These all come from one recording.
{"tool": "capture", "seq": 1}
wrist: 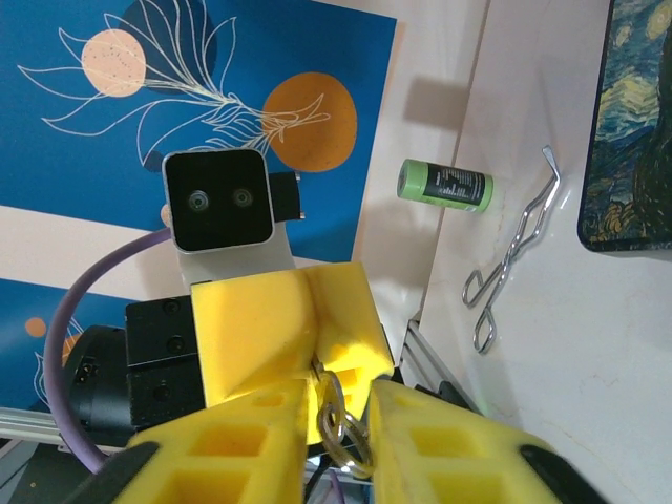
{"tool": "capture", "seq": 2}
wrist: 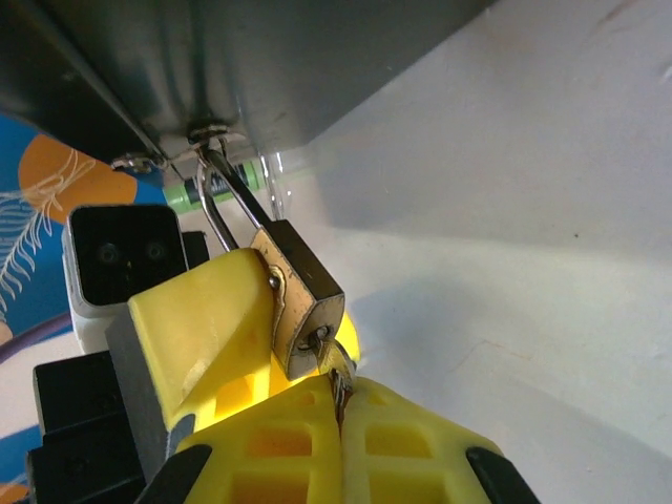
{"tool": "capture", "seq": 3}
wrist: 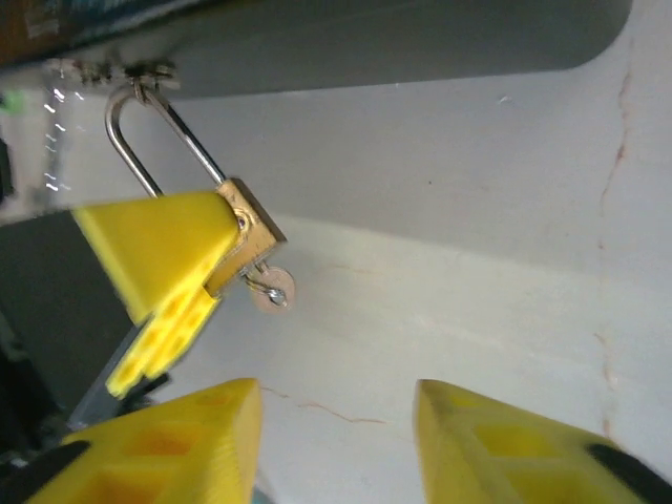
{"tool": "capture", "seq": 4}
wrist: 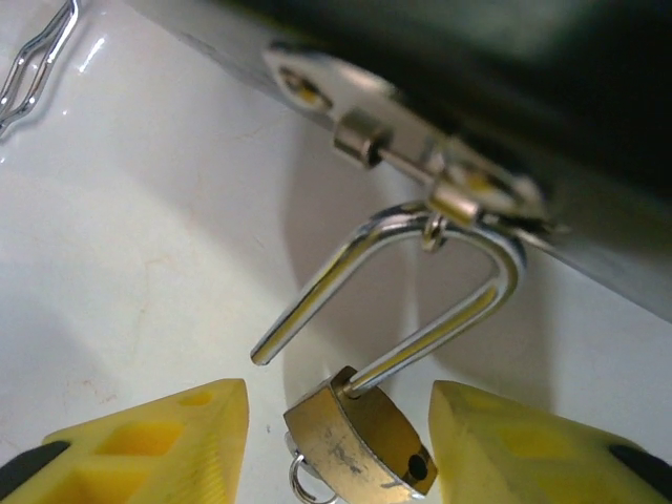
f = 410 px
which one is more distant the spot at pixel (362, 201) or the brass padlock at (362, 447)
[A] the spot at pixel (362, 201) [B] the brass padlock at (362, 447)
[A]
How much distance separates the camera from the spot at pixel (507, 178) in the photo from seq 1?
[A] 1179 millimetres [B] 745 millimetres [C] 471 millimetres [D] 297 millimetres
[C]
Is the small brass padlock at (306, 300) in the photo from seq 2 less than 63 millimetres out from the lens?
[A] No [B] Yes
[A]
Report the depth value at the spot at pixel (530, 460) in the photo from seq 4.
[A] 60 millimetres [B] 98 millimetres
[A]
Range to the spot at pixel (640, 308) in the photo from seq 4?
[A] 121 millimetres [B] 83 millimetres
[B]
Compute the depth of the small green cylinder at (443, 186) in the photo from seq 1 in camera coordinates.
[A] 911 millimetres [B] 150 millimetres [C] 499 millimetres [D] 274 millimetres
[C]
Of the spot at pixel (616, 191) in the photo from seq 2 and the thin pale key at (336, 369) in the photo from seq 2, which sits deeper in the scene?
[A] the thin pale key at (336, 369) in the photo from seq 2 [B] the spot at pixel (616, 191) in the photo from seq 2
[A]
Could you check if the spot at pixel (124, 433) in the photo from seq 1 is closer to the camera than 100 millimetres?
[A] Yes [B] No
[B]
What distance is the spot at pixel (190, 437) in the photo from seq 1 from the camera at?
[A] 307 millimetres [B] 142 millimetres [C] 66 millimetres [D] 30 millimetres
[C]
